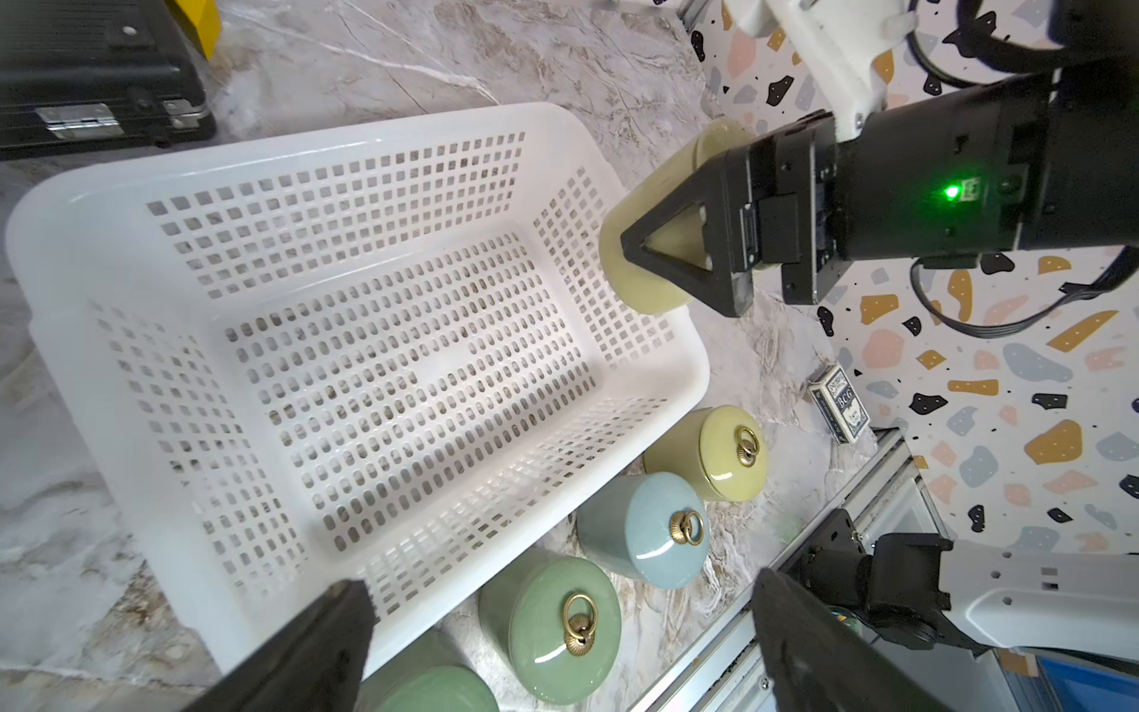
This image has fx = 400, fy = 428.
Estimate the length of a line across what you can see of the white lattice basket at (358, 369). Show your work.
Physical size ~ 26.1 cm
Edges: (264, 139), (489, 577)
Size in pixels = sqrt((489 - 264)**2 + (577 - 139)**2) = 492 px
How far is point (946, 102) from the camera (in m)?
0.14
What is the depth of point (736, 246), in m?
0.17
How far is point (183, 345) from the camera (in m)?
0.26
